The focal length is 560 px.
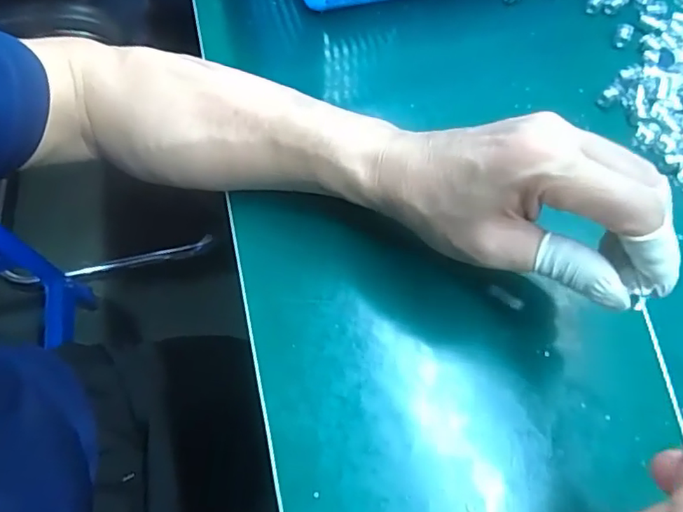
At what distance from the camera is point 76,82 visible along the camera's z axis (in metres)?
0.312

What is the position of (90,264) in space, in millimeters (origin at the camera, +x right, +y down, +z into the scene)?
(-527, 13, 1138)

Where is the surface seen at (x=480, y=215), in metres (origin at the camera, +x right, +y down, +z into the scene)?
(0.061, -0.020, 0.257)

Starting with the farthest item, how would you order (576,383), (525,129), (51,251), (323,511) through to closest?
(51,251), (576,383), (323,511), (525,129)

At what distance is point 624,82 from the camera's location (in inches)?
15.99

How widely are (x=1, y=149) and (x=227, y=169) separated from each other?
0.393 feet

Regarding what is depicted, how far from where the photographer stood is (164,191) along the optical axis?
1.143 metres

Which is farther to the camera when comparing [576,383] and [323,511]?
[576,383]

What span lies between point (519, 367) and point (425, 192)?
11.4cm

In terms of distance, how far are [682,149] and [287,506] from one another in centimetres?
32.2

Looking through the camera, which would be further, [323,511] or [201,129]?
[201,129]

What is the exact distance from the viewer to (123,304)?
1.149 metres

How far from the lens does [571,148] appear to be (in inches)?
9.41

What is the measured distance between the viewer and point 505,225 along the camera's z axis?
0.259 meters

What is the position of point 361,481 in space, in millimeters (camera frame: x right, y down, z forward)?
(8, 103, 280)

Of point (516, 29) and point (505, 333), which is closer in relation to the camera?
point (505, 333)

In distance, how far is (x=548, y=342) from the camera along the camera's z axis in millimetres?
316

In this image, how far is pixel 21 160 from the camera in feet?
0.962

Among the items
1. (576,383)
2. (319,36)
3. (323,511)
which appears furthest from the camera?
(319,36)

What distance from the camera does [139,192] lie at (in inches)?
44.77

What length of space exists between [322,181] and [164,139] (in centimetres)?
9.7

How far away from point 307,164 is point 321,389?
118 millimetres
